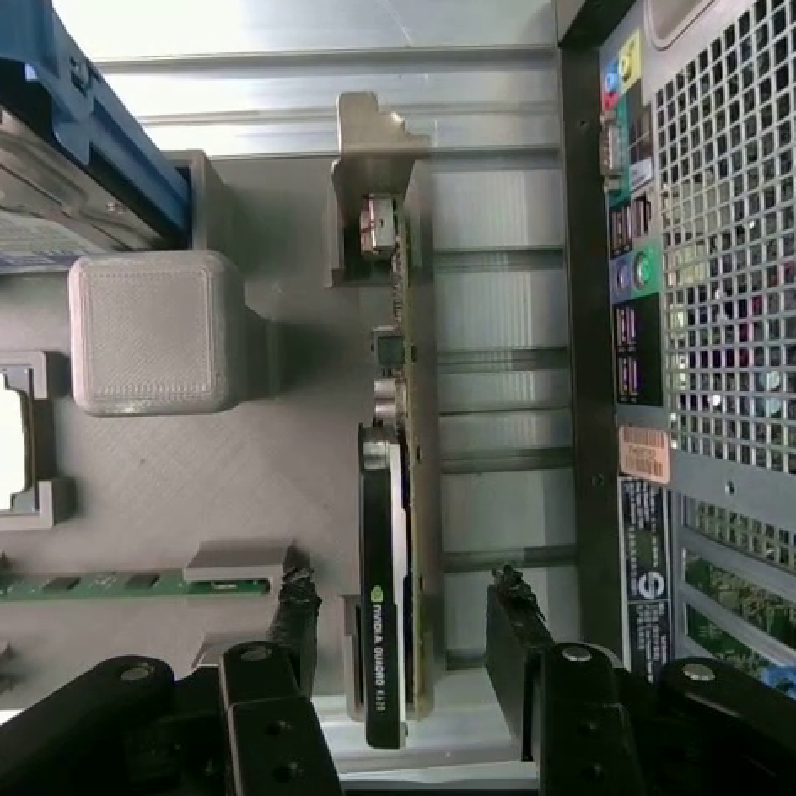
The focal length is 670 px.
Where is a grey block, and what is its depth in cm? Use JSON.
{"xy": [157, 334], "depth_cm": 11.4}
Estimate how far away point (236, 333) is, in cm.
12.1
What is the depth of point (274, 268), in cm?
25.5
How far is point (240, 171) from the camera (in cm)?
25.5
